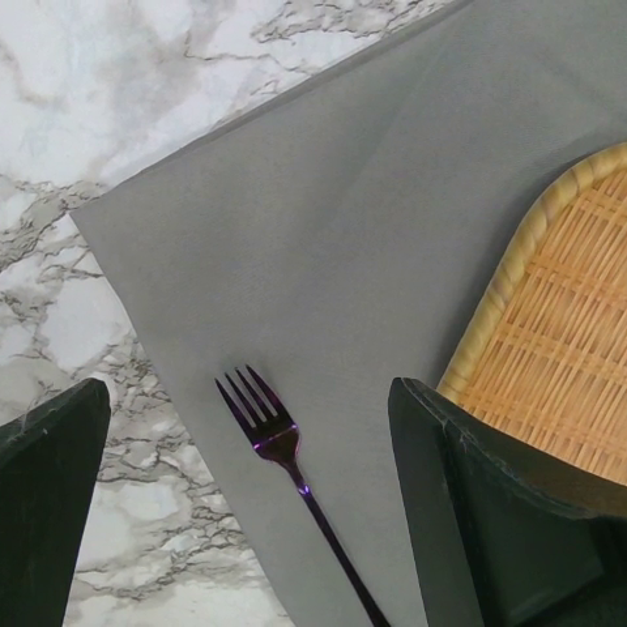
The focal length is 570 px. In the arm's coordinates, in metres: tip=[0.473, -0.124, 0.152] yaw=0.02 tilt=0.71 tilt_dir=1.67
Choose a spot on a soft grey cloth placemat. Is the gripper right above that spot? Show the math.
Soft grey cloth placemat: pixel (298, 248)
Where the gripper would land: (277, 317)
Gap right in the picture ≈ 0.010 m
Gap up in the picture ≈ 0.033 m
Picture right, in the arm's axes = (cos(yaw), sin(yaw)) = (cos(0.02), sin(0.02)) = (1.000, 0.020)
Picture up, in the arm's axes = (-sin(yaw), cos(yaw)) = (-0.020, 1.000)
Move = gap right × picture right + gap up × picture up = 0.010 × (1.000, 0.020) + 0.033 × (-0.020, 1.000) = (0.009, 0.033) m
Target = tip + move = (0.473, -0.124) + (0.009, 0.033) = (0.482, -0.091) m
Length of the move = √(0.009² + 0.033²) = 0.034 m
Lined up (within 0.02 m)? 0.034 ≥ 0.02, so no
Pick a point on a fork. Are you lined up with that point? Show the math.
Fork: pixel (271, 430)
Where the gripper would land: (277, 317)
Gap right in the picture ≈ -0.004 m
Gap up in the picture ≈ -0.057 m
Picture right, in the arm's axes = (cos(yaw), sin(yaw)) = (cos(0.02), sin(0.02)) = (1.000, 0.020)
Picture up, in the arm's axes = (-sin(yaw), cos(yaw)) = (-0.020, 1.000)
Move = gap right × picture right + gap up × picture up = -0.004 × (1.000, 0.020) + (-0.057) × (-0.020, 1.000) = (-0.003, -0.057) m
Target = tip + move = (0.473, -0.124) + (-0.003, -0.057) = (0.470, -0.181) m
Length of the move = √((-0.003)² + (-0.057)²) = 0.057 m
Lined up (within 0.02 m)? 0.057 ≥ 0.02, so no
